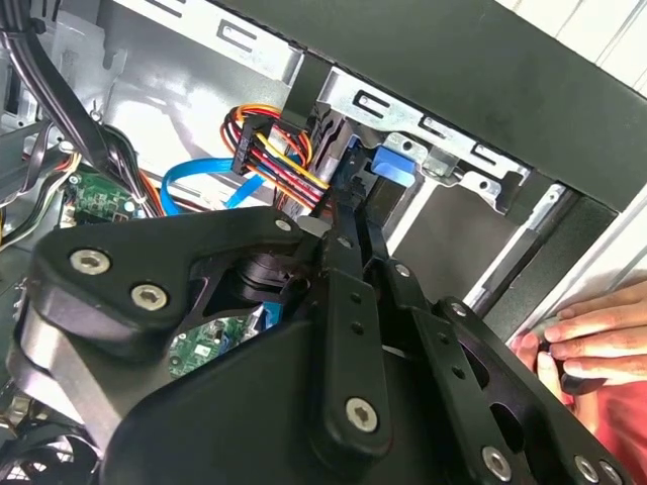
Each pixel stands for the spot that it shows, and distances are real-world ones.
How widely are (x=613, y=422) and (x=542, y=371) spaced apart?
306mm

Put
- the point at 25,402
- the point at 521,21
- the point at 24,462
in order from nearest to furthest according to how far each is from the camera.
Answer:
the point at 521,21, the point at 24,462, the point at 25,402

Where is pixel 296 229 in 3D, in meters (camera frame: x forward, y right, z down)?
(0.117, -0.007, -0.003)

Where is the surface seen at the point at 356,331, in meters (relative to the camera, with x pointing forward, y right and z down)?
(0.083, 0.007, 0.019)

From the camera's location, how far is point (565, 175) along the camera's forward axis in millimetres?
142

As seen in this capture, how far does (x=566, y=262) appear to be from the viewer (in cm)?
15.9

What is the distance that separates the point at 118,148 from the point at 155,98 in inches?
2.92

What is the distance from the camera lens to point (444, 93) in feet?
0.419

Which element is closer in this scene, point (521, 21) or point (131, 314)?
point (131, 314)

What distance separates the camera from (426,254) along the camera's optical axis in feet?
0.868

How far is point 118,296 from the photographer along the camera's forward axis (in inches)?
2.58

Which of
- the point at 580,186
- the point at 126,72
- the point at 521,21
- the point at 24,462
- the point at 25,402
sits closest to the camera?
the point at 521,21

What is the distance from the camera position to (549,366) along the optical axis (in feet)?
1.209

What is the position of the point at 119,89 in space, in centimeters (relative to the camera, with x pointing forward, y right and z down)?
(28.3, -14.4, -10.8)

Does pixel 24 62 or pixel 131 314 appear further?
pixel 24 62

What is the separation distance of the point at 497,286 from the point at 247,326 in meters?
0.247

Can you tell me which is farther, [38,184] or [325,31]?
[38,184]

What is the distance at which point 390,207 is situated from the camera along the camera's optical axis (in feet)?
0.552

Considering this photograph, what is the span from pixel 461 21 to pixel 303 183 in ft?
0.249

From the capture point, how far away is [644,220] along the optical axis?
0.354m

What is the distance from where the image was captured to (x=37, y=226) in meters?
0.320

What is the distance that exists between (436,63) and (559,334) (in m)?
0.347

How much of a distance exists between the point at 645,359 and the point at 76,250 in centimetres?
43.0
